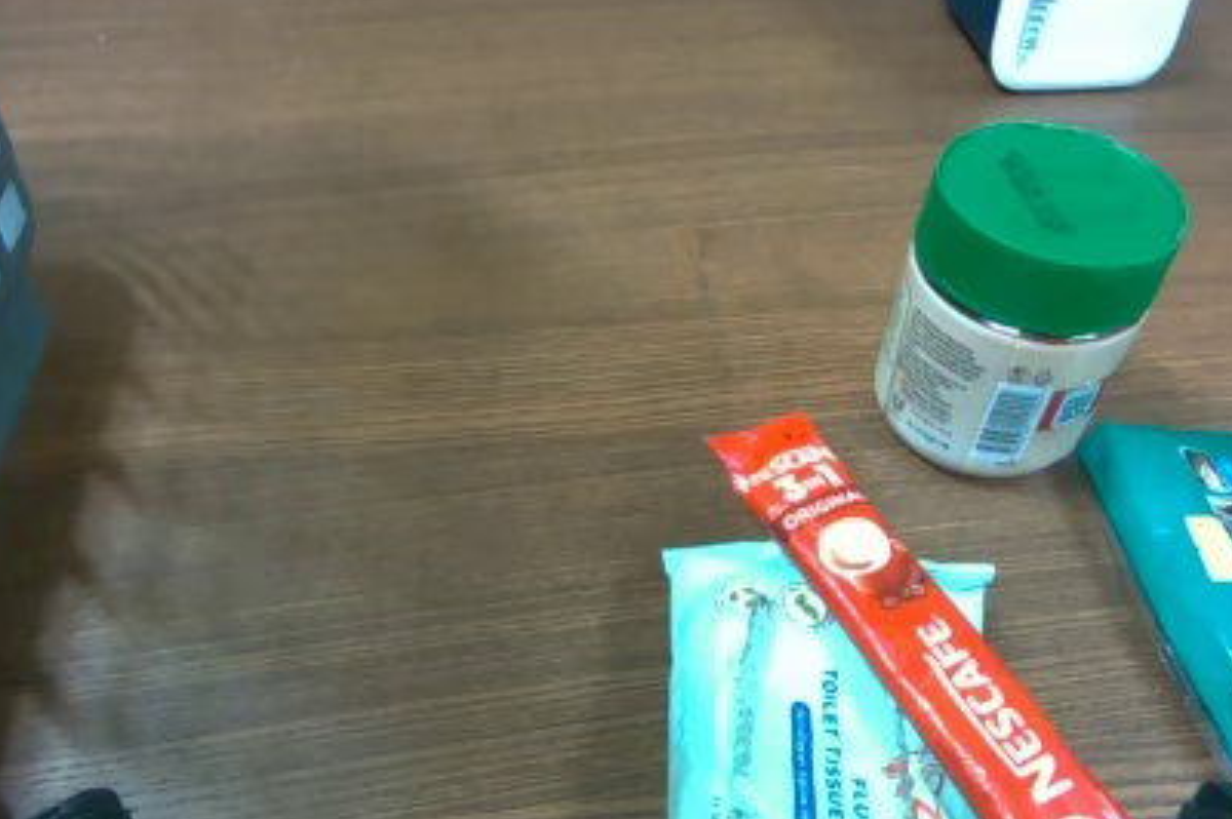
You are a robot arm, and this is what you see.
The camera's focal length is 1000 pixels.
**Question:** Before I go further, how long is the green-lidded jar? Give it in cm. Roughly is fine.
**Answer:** 10cm

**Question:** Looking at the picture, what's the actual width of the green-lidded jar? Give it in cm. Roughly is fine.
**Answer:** 6cm

